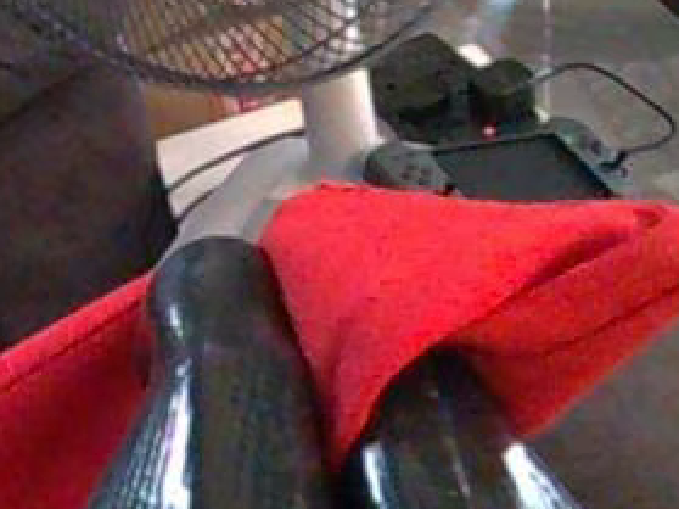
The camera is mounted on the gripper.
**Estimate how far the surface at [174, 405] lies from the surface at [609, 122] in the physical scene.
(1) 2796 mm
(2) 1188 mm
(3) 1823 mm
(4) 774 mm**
2

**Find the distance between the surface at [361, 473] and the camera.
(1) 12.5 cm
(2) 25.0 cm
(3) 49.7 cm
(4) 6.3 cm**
4

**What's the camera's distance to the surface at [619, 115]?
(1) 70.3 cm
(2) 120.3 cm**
2

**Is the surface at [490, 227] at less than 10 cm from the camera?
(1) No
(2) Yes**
2

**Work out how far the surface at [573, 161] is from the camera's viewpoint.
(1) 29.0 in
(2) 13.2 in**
1

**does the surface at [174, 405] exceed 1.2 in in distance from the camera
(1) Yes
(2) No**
1

